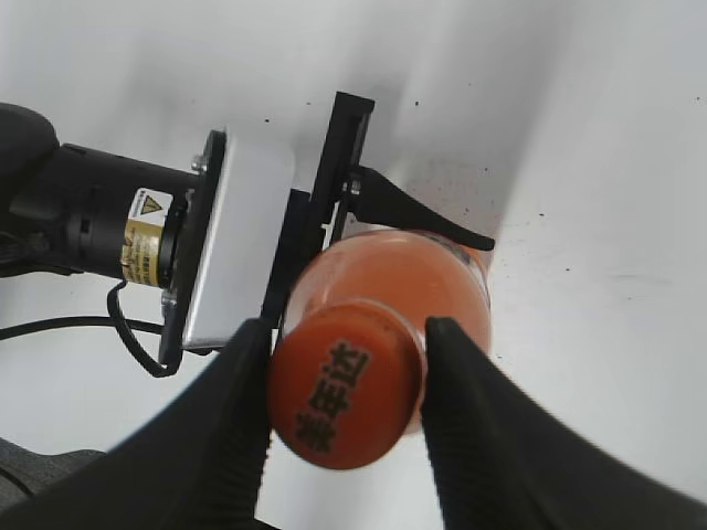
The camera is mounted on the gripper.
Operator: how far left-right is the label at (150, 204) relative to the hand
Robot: left 3.2 inches
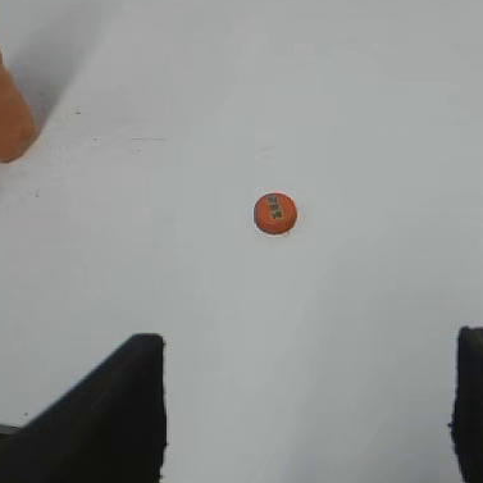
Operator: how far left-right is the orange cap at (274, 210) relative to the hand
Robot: left 0.8 inches
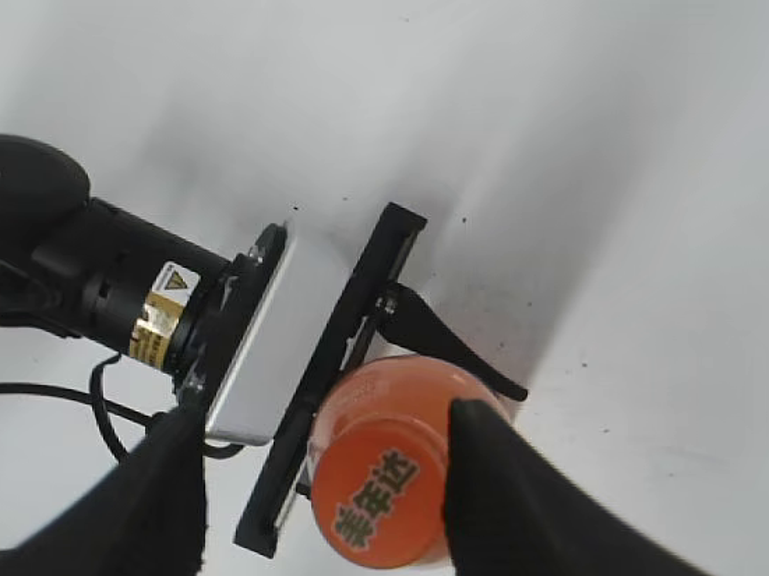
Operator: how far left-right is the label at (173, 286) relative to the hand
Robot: left 2.3 inches
